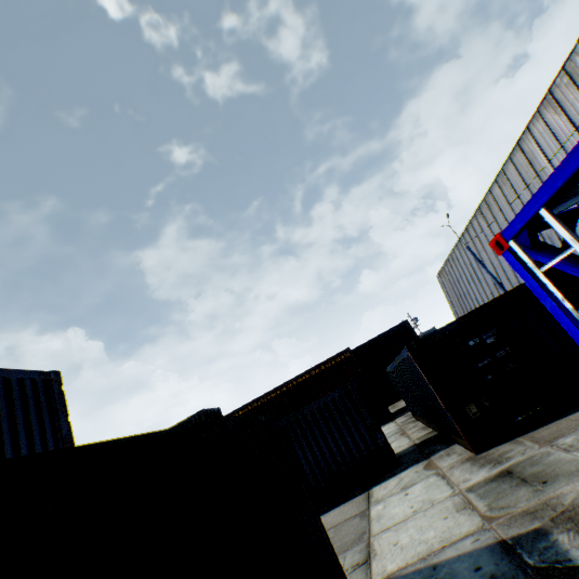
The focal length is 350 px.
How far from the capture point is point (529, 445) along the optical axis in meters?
7.77

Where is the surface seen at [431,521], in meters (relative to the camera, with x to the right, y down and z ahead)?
(2.62, 4.26, 6.76)

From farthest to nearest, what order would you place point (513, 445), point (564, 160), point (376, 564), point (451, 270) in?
point (451, 270) > point (513, 445) > point (376, 564) > point (564, 160)

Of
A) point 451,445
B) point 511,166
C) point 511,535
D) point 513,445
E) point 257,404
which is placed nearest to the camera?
point 511,535

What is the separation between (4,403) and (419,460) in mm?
11013

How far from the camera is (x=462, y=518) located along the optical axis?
6212 mm

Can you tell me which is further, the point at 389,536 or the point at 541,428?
the point at 541,428

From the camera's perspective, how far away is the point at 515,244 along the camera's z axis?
259 cm

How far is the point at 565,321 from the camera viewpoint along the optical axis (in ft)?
8.53

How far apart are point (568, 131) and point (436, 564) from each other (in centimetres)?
2213

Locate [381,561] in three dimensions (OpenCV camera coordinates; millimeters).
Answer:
(1574, 4641, 6293)

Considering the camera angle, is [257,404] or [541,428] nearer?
[541,428]

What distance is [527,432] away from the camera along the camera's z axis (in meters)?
8.60

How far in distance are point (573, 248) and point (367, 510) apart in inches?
366

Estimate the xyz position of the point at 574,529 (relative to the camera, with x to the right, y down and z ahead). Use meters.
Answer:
(3.46, 2.90, 4.49)

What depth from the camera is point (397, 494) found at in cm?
926

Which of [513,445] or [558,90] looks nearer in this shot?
[513,445]

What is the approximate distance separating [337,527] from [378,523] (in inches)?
65.5

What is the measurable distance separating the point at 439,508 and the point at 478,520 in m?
1.34

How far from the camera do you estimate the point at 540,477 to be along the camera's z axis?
20.2 ft

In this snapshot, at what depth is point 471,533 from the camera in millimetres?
5643

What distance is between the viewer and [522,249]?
2573 millimetres

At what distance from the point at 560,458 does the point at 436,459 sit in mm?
4405
